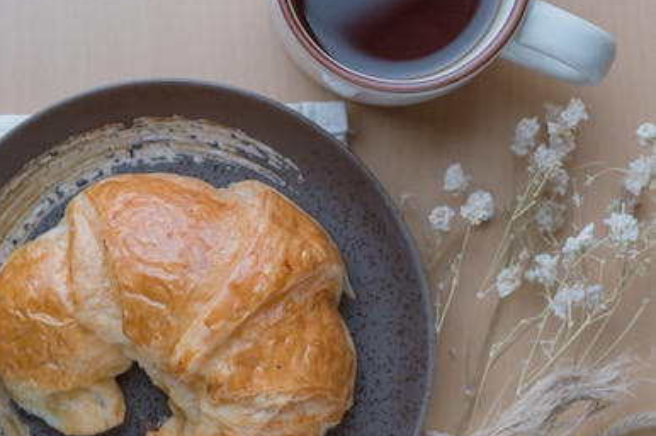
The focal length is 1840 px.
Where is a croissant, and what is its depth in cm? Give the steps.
Location: (184, 333)
Edges: (17, 248), (340, 418)
Size in pixels = sqrt((340 - 17)**2 + (418 - 248)**2) = 365 px
True size ~ 12.2 cm
Distance from the camera = focal length * true size / size in pixels = 1840 * 12.2 / 365 = 61.5 cm
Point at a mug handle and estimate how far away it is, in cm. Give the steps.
Location: (561, 44)
Edges: (515, 31), (612, 61)
Size in pixels = sqrt((612 - 515)**2 + (61 - 31)**2) = 102 px
True size ~ 3.3 cm
Distance from the camera = focal length * true size / size in pixels = 1840 * 3.3 / 102 = 59.5 cm
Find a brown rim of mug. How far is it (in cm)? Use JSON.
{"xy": [430, 78], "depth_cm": 61.0}
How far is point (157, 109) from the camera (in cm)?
64.6
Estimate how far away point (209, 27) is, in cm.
66.3
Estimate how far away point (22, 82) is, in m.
0.66
